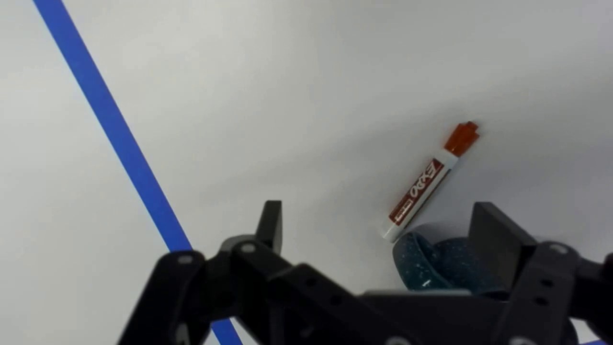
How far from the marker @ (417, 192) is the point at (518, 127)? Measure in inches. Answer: 3.7 inches.
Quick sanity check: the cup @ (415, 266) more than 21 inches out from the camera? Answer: No.
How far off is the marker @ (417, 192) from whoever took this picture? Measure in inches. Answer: 11.9 inches.
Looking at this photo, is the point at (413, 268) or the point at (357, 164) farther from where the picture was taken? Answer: The point at (357, 164).
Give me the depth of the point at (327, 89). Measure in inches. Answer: 11.4 inches.
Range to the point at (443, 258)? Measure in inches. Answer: 11.3 inches.
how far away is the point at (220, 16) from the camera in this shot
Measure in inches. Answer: 11.1 inches.
